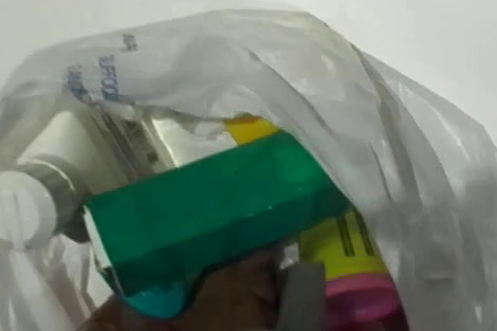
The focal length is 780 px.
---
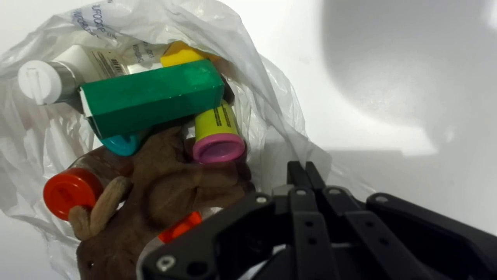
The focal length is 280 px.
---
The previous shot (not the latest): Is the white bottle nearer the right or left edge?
Left
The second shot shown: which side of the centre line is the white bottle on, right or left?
Left
